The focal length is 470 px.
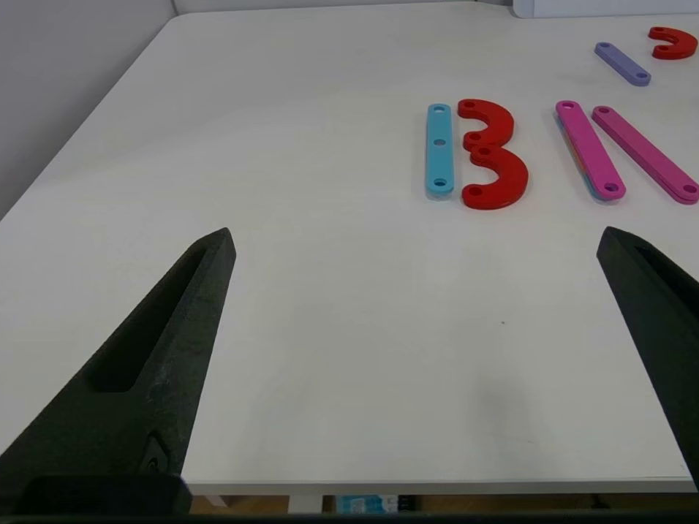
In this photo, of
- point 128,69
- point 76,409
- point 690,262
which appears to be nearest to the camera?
point 76,409

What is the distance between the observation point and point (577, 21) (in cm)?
50.0

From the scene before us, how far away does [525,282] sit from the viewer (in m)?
0.272

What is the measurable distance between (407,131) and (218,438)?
27.2cm

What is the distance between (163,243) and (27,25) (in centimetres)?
26.0

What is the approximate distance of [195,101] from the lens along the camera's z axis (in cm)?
46.3

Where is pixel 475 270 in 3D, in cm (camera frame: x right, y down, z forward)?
(7.7, 0.5, 28.2)

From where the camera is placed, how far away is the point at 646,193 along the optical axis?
0.309 metres

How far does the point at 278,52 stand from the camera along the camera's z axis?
51.8cm

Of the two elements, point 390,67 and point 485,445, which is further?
point 390,67

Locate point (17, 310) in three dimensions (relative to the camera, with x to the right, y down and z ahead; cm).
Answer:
(-20.2, 3.0, 30.1)

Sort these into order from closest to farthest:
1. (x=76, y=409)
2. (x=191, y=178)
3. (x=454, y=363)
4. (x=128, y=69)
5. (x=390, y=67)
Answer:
1. (x=76, y=409)
2. (x=454, y=363)
3. (x=191, y=178)
4. (x=390, y=67)
5. (x=128, y=69)

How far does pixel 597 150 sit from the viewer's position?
12.98 inches

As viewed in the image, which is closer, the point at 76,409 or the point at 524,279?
the point at 76,409

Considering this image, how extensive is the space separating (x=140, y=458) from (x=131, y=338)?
0.022 m

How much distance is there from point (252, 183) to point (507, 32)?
336 mm

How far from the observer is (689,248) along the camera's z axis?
0.901 feet

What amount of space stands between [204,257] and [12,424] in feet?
0.700

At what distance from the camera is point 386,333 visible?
0.259 metres

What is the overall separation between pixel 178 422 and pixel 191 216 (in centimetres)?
27.6

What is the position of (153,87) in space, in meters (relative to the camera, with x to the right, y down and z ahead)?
(-0.198, -0.178, 0.492)

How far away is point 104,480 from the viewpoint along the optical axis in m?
0.063

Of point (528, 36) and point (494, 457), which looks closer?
point (494, 457)
